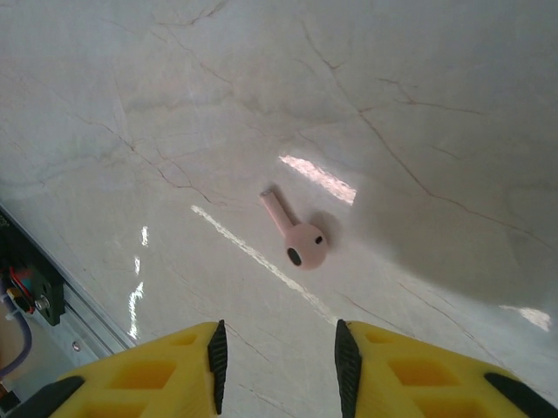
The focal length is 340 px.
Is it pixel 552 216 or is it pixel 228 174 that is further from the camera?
pixel 228 174

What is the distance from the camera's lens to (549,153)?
0.077 metres

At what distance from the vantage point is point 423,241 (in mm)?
100

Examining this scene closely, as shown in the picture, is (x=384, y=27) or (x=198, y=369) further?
(x=384, y=27)

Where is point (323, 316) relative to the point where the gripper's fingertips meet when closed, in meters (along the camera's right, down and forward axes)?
(0.017, 0.006, 0.040)

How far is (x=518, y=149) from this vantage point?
3.13 inches

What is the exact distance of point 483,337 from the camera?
100 mm

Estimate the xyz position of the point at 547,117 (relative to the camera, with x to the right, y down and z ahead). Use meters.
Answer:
(0.060, -0.020, 0.075)

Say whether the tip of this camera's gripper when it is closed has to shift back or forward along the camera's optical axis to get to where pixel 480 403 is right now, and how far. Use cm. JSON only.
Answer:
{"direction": "back", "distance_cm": 3.9}

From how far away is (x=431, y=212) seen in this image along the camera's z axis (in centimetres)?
9.6

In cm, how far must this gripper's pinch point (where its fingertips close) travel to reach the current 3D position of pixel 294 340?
5.8

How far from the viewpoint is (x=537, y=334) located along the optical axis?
0.091 m

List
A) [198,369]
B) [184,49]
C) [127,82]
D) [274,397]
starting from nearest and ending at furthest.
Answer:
[198,369], [184,49], [127,82], [274,397]

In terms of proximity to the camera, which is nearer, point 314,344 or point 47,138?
point 314,344

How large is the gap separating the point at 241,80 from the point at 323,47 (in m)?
0.031

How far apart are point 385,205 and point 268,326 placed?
0.081 m

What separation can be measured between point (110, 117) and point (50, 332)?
30.4cm

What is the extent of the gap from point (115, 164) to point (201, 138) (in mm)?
68

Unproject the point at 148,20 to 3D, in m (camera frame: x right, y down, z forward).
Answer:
(-0.048, -0.073, 0.130)

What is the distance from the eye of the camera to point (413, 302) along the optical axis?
4.29 inches

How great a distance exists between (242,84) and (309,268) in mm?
66

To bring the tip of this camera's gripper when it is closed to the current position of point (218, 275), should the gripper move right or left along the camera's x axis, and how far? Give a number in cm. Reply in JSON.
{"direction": "left", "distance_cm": 2.8}

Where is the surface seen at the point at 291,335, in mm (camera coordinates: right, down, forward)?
(7, 54, 147)

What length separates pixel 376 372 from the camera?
6.3 cm

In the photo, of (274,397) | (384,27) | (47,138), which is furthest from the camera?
(47,138)

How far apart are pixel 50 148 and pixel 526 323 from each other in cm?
25.2

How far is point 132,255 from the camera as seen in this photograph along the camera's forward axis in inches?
7.92
